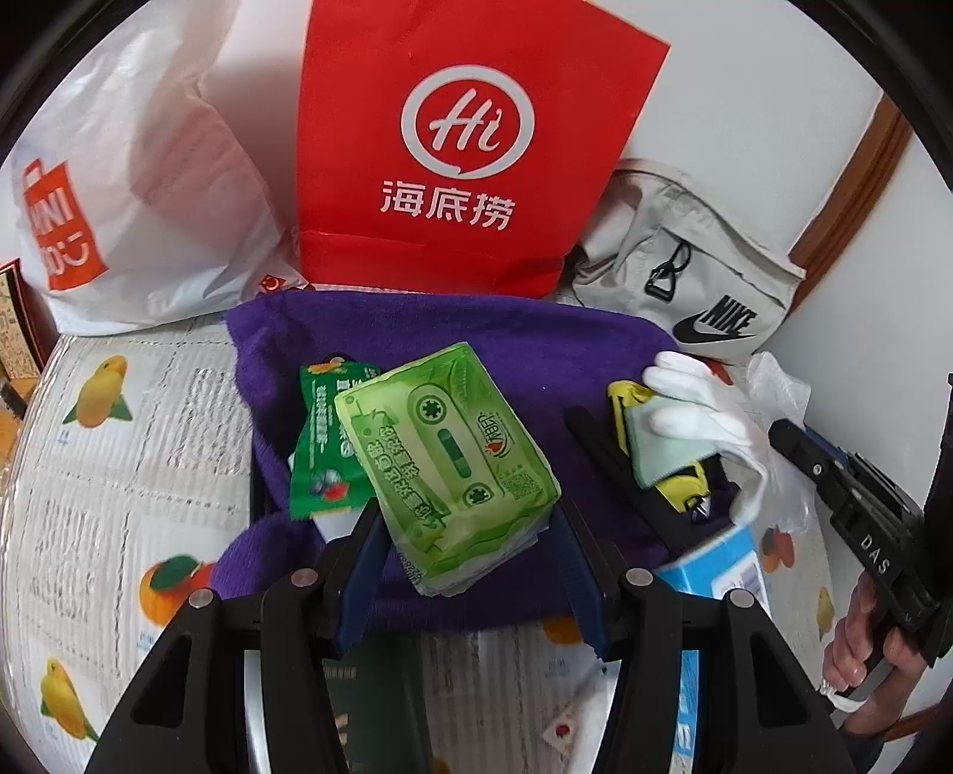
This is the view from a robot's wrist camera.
Report the vector from the camera to the small green packet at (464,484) as three numbers in mm, with axes x right, y down, z forward.
=> (-2, 22, 111)
Provide the 3D position vector of the white glove in the camera's frame, axes x right, y down, z forward, in mm.
=> (151, 1, 196)
